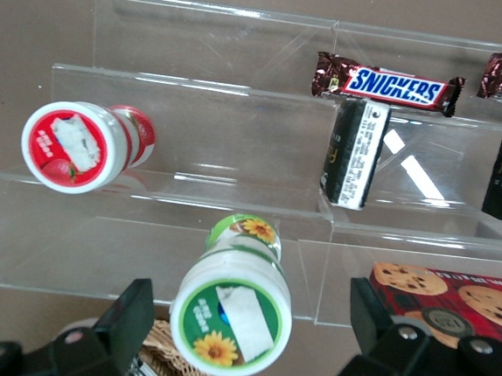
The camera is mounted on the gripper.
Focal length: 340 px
Please state the horizontal and vertical adjustment that aligns the gripper's axis with the green gum at (233, 313). Give it in centimetres. Number only. Count right and up as positive.
Answer: -0.8, -1.0
What's the range from the camera to the green gum at (233, 313)? Give it in centimetres. Number only.
Answer: 14.7
